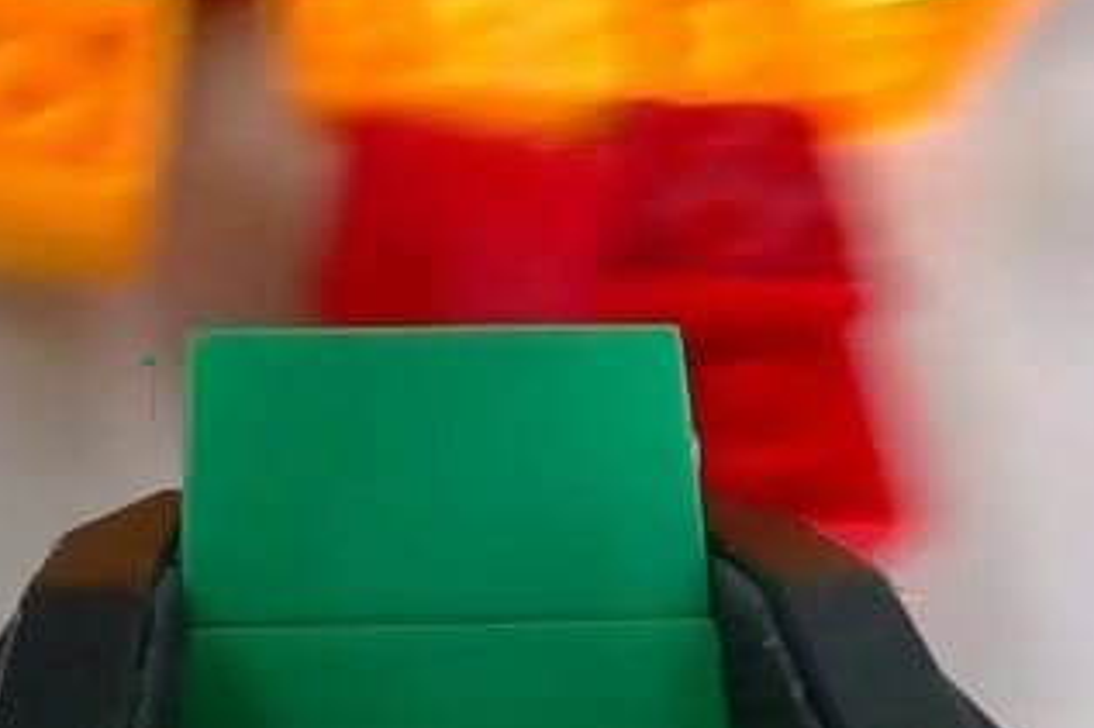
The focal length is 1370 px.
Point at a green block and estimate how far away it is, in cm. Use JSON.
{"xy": [381, 474], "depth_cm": 8.5}
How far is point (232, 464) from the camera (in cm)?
8.6
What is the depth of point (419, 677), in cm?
8.0
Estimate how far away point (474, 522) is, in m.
0.084
